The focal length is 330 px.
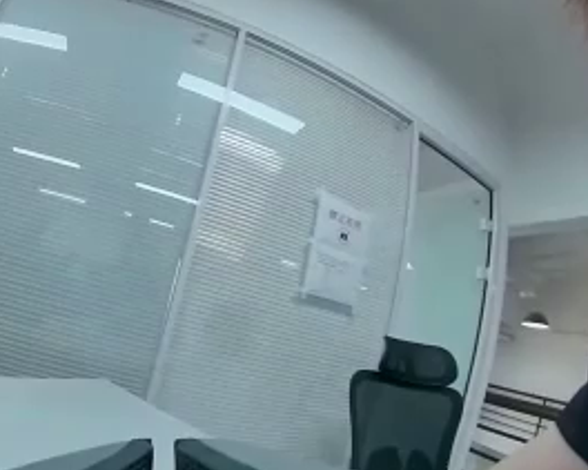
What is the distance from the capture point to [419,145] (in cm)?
208.6

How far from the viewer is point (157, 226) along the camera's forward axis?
1.17 m

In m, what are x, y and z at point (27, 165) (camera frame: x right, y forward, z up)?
(-0.902, 0.930, 0.283)

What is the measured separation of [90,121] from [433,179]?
1881 millimetres

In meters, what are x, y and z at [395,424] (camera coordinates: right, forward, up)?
(0.416, 1.199, -0.674)

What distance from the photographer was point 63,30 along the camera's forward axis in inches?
41.76

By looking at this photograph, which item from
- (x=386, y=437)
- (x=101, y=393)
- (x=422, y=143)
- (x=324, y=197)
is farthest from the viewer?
(x=422, y=143)

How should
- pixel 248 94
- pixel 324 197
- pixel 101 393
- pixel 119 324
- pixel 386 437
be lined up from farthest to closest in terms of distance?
pixel 324 197 → pixel 248 94 → pixel 386 437 → pixel 119 324 → pixel 101 393

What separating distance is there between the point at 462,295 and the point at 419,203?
0.67 m

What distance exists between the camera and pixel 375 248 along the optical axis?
173.9 centimetres

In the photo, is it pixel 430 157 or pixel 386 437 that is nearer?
pixel 386 437

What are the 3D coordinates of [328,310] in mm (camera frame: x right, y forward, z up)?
(162, 1545, -333)

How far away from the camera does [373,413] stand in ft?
3.90

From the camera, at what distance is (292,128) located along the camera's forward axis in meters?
1.56

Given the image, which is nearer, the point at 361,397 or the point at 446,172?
the point at 361,397

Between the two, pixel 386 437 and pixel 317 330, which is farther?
pixel 317 330

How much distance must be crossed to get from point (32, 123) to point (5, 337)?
806 millimetres

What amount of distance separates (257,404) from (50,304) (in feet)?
3.03

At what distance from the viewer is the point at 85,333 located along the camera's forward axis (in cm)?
96.9

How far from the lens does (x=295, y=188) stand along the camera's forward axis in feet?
5.00

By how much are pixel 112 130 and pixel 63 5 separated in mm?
649

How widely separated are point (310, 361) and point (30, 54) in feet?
5.73

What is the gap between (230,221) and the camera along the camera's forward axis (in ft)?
4.38
